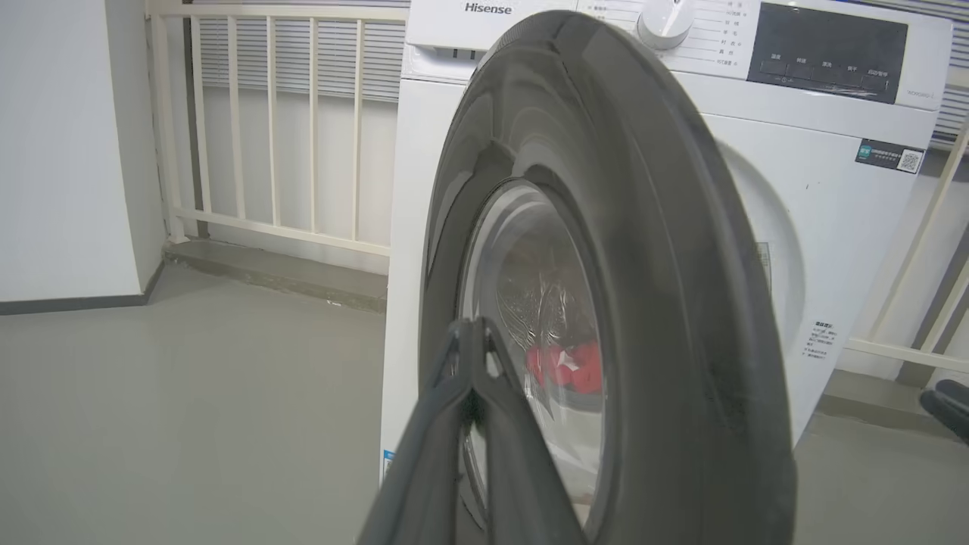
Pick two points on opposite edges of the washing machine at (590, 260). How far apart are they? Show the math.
True size ≈ 57.1 cm
Endpoints: (391, 250), (874, 275)
Size in the image = √((874 − 391)² + (275 − 250)²) = 484 px
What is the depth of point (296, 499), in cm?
64.4
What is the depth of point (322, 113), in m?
1.30
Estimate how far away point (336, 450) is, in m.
0.76
